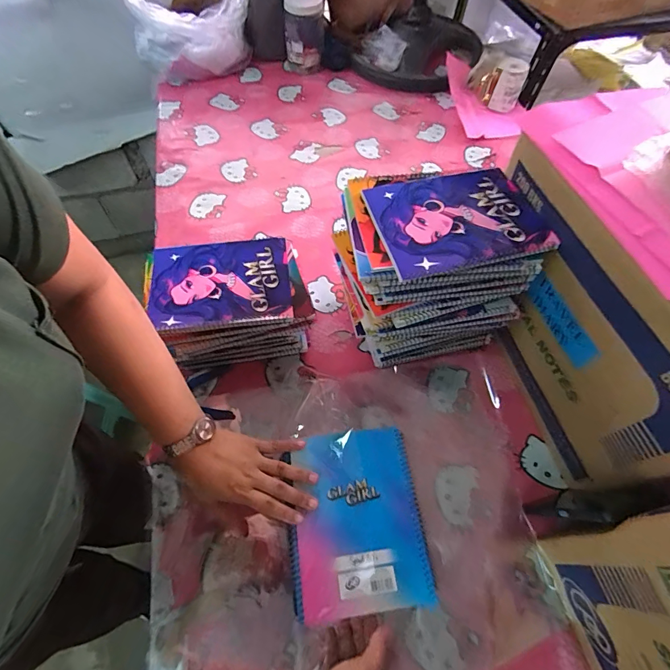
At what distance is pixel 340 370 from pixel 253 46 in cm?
100.4

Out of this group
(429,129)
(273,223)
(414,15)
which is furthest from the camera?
(414,15)

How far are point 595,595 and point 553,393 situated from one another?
0.231 m

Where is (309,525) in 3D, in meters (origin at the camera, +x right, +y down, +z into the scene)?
(-0.031, 0.226, 0.450)

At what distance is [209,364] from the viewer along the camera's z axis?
597 millimetres

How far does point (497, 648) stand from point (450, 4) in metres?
1.653

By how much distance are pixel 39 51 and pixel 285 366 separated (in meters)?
1.166

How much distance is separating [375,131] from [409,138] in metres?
0.086

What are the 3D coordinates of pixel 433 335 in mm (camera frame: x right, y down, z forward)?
(143, 1, 551)

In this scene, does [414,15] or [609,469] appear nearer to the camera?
[609,469]

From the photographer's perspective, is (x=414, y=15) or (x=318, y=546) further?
(x=414, y=15)

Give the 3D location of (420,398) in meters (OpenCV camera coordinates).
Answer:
(0.135, 0.101, 0.602)

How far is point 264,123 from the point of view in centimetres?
93.1

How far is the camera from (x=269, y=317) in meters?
0.514

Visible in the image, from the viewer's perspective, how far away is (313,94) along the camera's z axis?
0.993 m

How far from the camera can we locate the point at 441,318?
50.9cm

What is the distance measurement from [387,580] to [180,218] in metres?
0.732

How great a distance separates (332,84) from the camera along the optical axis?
1029 millimetres

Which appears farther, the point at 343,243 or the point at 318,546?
the point at 343,243

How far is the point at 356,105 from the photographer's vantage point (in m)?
0.981

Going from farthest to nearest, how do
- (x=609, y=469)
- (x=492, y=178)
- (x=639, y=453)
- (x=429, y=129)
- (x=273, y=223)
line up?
(x=429, y=129) → (x=273, y=223) → (x=492, y=178) → (x=609, y=469) → (x=639, y=453)

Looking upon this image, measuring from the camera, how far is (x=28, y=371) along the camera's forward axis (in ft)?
0.776

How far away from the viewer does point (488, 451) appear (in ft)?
1.831
